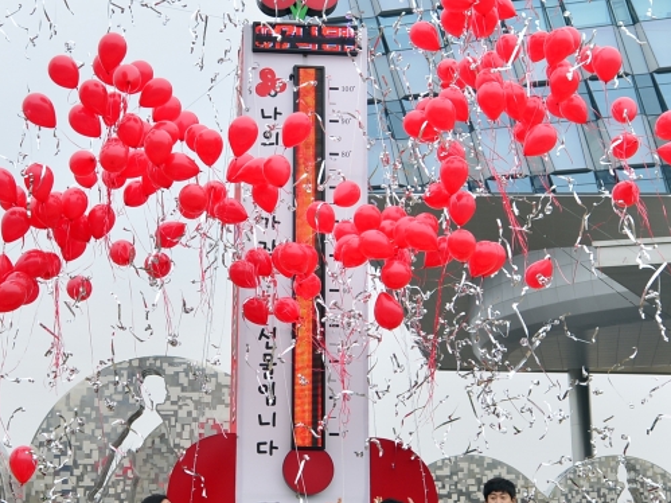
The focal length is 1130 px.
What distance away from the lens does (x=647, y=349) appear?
3263 centimetres

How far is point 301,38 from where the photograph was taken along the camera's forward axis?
10479mm

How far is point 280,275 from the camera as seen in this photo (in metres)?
9.72

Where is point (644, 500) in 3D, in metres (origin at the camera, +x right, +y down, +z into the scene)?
(4.27, 3.48, 16.08)

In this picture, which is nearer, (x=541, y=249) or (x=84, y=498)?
(x=84, y=498)

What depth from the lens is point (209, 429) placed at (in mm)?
13094

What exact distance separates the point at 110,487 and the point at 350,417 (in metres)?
4.71

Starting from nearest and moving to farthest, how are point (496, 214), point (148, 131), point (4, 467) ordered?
point (148, 131), point (4, 467), point (496, 214)

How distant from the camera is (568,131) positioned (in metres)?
24.4

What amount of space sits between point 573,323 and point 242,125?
67.8 ft

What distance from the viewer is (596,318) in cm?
2793

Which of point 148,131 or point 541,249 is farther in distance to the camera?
point 541,249

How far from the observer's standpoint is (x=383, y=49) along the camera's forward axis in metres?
25.1

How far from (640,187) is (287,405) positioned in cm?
1563

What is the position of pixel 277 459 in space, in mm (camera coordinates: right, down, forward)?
(-504, 1788, 9679)

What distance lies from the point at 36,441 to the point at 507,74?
22.7ft

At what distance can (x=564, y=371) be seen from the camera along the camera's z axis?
115ft

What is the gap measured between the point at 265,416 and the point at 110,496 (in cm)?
442

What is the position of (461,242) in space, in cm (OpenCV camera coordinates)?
(99, -6, 920)

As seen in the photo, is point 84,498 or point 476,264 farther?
point 84,498

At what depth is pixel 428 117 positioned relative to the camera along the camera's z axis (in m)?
8.70

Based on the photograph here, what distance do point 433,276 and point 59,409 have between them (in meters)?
13.8

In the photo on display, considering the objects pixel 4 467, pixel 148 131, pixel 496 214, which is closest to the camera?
pixel 148 131
